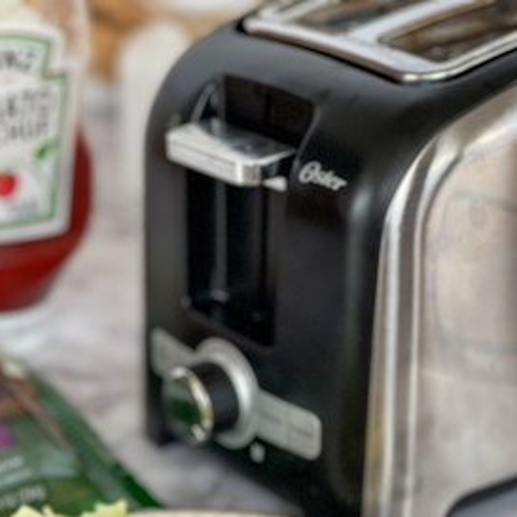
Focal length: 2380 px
[request] Camera-to-toaster lever at 228,152 range? Report lengths in inches. Tell me briefly.
[reply] Estimated at 39.7 inches.
[request] Looking at this photo, what's the depth of the point at 171,235? Report lengths in inches. Tell me briefly.
[reply] It's 42.8 inches away.
[request] How far off is the point at 292,224 from whoever took this picture? Report lengths in inches. Tell me briefly.
[reply] The point at 292,224 sits about 39.4 inches away.
[request] Based on this photo, what's the distance between the toaster lever at 228,152 and the point at 249,262? Report lengths in inches. Tell me briefly.
[reply] My estimate is 2.6 inches.
